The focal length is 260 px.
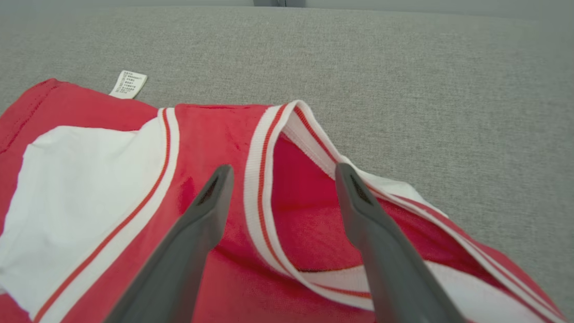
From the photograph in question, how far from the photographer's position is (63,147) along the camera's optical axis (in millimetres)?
178

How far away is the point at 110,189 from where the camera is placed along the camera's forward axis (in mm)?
165

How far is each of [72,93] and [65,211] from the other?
0.387 feet

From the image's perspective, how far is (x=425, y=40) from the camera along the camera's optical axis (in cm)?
23.0

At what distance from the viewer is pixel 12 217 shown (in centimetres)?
15.7

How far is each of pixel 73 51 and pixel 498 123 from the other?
38.7cm

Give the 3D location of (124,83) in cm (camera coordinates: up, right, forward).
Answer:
(7.0, -14.6, 21.8)

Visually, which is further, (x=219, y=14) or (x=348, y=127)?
(x=219, y=14)

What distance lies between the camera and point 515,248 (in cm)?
16.7

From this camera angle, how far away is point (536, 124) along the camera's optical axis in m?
0.197

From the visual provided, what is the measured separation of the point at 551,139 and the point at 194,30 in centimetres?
31.4

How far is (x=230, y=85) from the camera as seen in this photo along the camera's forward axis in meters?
0.214

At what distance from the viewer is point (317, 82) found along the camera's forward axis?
0.213 m

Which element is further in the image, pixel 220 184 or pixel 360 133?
pixel 360 133

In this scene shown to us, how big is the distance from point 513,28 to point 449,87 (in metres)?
0.104

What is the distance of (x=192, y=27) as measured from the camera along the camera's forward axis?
24.4 cm

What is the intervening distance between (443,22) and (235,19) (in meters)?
0.198

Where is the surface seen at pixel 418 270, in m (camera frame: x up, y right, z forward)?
(-0.027, 0.033, 0.066)

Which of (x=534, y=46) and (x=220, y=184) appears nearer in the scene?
(x=220, y=184)

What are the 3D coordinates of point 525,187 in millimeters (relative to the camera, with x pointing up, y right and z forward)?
(-18, 164, 180)

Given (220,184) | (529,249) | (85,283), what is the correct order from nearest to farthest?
1. (220,184)
2. (85,283)
3. (529,249)

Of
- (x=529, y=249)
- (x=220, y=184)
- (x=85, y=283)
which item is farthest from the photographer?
(x=529, y=249)

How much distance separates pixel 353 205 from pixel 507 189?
0.522 ft
